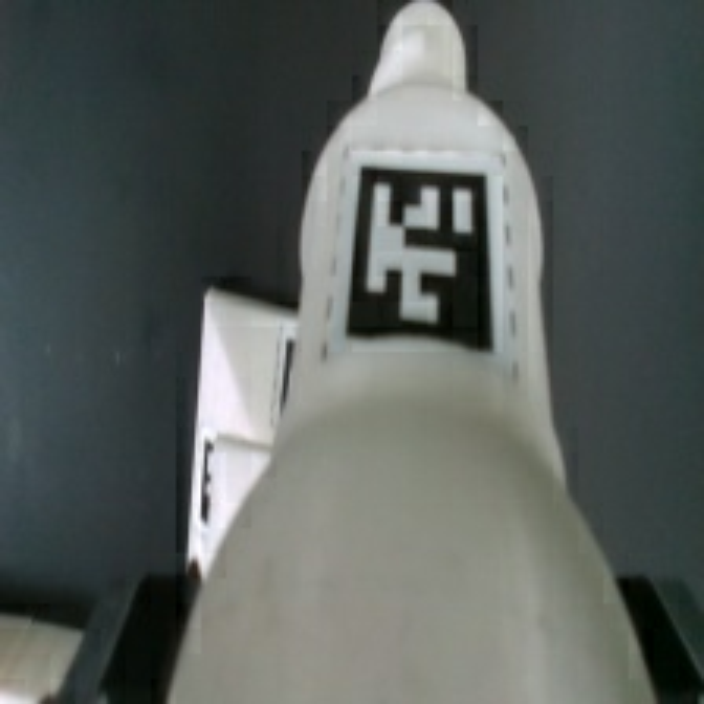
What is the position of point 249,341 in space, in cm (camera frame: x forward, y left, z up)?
(19.2, 4.2, 0.1)

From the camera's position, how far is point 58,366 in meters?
0.202

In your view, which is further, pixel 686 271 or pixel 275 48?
pixel 686 271

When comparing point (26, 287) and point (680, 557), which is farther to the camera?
point (680, 557)

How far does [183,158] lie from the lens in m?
0.197

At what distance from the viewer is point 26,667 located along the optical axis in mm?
201

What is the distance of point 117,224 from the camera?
19.8 cm

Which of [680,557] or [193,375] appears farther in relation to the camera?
[680,557]

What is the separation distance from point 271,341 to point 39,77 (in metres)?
0.105

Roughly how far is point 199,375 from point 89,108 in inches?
2.80

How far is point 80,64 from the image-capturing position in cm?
19.0

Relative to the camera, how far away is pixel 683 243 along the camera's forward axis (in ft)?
0.725

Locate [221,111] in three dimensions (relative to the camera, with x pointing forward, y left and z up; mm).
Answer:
(196, 54, 52)

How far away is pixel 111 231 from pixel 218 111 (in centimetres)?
5.0

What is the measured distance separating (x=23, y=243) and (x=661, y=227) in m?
0.266

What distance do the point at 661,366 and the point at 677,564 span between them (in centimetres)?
5.8

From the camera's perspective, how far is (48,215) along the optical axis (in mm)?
195

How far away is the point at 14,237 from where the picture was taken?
19.5 centimetres

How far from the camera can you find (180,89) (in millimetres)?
194

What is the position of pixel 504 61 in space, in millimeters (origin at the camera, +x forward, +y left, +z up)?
(205, -61, 66)

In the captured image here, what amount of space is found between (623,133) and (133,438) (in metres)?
0.220
